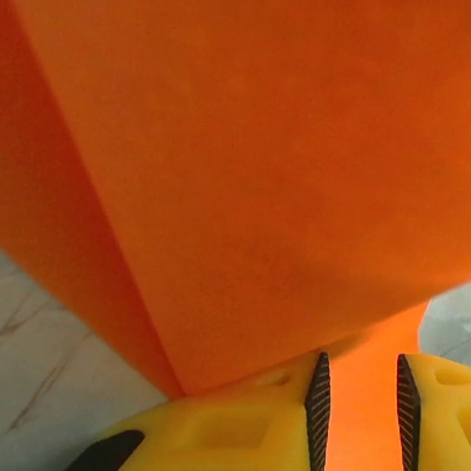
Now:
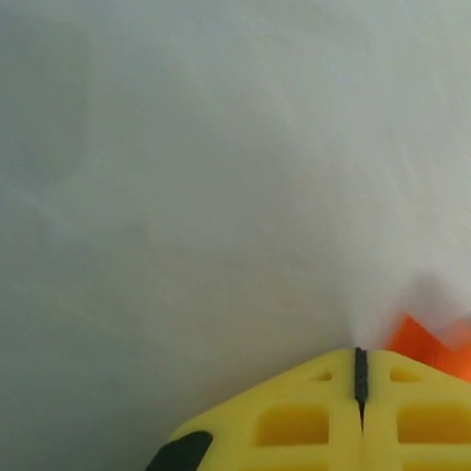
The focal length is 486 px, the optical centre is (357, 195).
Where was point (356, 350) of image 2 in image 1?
on the gripper
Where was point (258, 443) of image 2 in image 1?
on the gripper
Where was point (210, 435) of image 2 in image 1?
on the gripper
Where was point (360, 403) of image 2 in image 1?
on the gripper
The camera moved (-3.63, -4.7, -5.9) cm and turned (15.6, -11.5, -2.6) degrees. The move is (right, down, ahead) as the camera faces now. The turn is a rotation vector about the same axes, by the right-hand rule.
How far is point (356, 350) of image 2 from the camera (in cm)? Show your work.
In image 1: it moves with the camera, so can't triangulate
Estimated depth: about 8.8 cm
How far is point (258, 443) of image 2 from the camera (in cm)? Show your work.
In image 1: it moves with the camera, so can't triangulate
Estimated depth: about 6.8 cm
